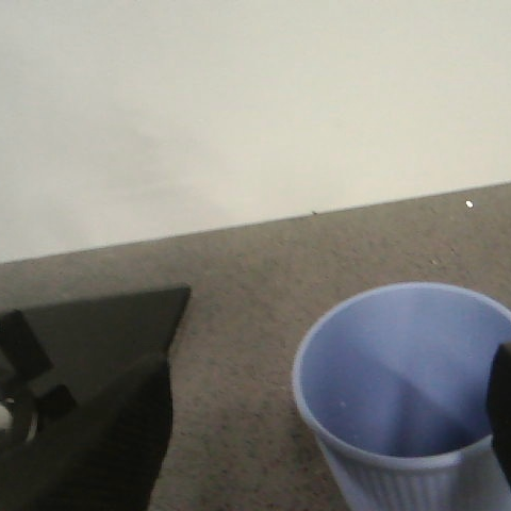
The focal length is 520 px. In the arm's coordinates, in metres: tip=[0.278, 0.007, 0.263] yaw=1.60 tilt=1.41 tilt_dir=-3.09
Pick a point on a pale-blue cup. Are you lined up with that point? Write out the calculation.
Pale-blue cup: pixel (414, 367)
Spot straight below the gripper: below the image
Gap right in the image ~ 0.021 m
Gap up in the image ~ 0.079 m
Image right, in the arm's axes = (cos(yaw), sin(yaw)) = (cos(1.60), sin(1.60)) = (-0.029, 1.000)
Image up, in the arm's axes = (-sin(yaw), cos(yaw)) = (-1.000, -0.029)
Move = gap right * image right + gap up * image up = 0.021 * (-0.029, 1.000) + 0.079 * (-1.000, -0.029) = (-0.080, 0.019) m
Goal = tip + move = (0.278, 0.007) + (-0.080, 0.019) = (0.198, 0.026) m
Distance to move = sqrt((-0.080)**2 + 0.019**2) = 0.082 m
Lined up (within 0.02 m)? 0.082 >= 0.02, so no
